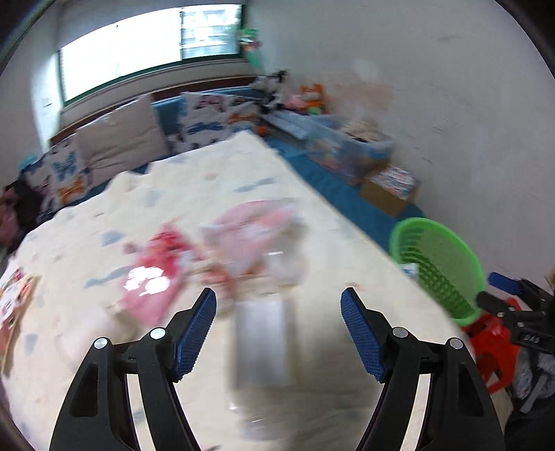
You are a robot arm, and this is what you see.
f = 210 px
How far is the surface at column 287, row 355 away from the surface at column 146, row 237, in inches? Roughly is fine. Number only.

11

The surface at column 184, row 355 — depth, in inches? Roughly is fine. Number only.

3

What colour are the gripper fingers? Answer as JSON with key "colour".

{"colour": "black"}

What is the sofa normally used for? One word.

Sitting

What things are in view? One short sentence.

A table with several blurry items on it, a sofa with cushions, a window, a green basket, a cardboard box, a clear plastic bin and black gripper fingers.

